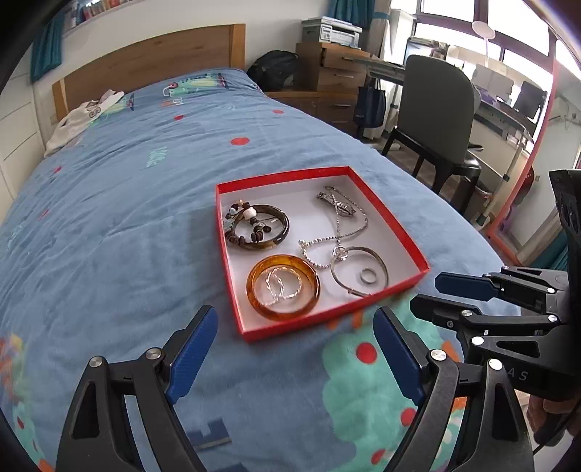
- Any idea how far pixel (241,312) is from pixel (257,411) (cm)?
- Roughly 9.8 cm in a straight line.
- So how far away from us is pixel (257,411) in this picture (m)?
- Roughly 0.151 m.
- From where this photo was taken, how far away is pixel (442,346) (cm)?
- It's about 18.7 cm away.
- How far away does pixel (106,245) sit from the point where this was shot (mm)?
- The depth is 239 mm.
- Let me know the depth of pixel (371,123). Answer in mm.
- Its depth is about 1486 mm.
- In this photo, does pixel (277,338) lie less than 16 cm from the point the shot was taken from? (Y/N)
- N
